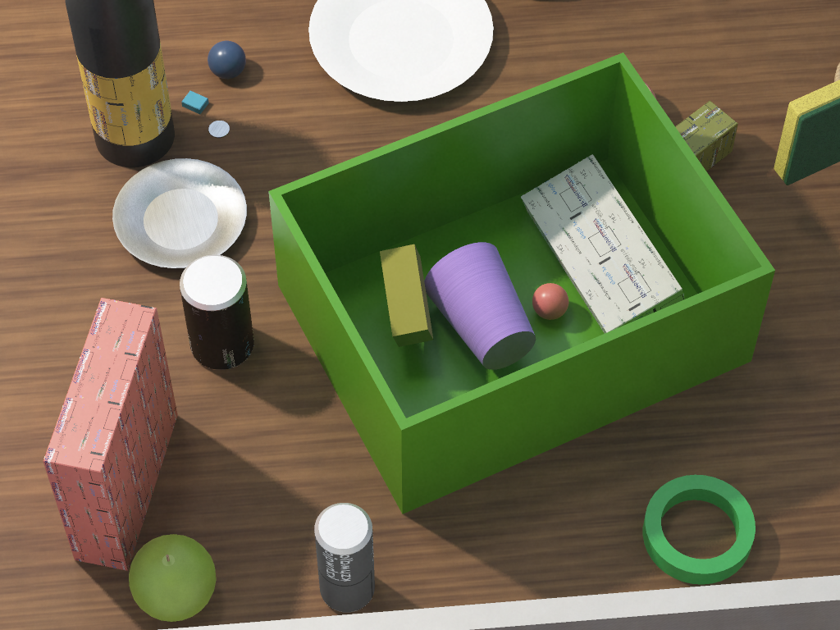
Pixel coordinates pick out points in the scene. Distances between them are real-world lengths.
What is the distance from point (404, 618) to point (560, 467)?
56.2cm

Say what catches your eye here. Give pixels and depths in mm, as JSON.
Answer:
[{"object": "can", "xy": [217, 312], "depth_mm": 2046}]

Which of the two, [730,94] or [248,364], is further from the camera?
[730,94]

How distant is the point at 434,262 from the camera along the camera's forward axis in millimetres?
2211

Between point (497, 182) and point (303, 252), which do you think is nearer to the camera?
point (303, 252)

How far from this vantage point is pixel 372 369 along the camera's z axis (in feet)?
6.386

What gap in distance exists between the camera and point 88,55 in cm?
213.0

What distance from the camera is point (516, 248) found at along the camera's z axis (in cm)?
222.2

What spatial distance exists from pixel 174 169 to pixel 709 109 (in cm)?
58.5

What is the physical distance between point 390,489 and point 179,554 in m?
0.232

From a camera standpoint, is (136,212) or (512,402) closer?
(512,402)

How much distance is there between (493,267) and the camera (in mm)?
2116

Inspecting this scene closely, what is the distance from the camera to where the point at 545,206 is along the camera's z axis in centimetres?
220.1

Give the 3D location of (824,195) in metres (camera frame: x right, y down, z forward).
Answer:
(0.439, -0.130, 2.262)

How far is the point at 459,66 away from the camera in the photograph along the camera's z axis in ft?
7.679

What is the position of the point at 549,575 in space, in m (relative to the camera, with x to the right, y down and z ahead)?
(0.125, 0.252, 2.021)

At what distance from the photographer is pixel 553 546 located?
2.037m

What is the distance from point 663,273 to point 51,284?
25.25 inches
